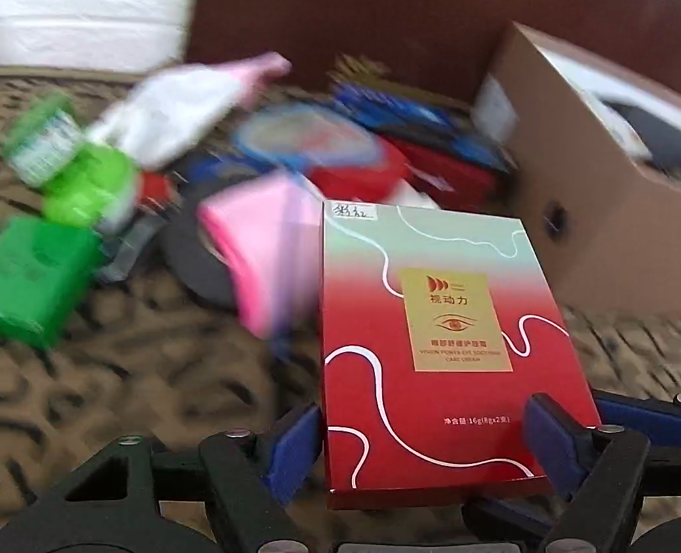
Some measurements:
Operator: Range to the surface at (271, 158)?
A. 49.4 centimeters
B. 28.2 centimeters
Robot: B. 28.2 centimeters
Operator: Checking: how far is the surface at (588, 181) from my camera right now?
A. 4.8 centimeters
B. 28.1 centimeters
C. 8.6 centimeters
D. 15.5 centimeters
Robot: B. 28.1 centimeters
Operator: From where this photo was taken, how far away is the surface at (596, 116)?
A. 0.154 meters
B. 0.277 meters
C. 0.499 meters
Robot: B. 0.277 meters
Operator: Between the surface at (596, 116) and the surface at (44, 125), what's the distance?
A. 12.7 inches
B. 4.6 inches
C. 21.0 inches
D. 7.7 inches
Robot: A. 12.7 inches
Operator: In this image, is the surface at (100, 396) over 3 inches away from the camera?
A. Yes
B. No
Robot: A. Yes
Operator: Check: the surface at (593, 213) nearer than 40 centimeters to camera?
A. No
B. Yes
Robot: B. Yes
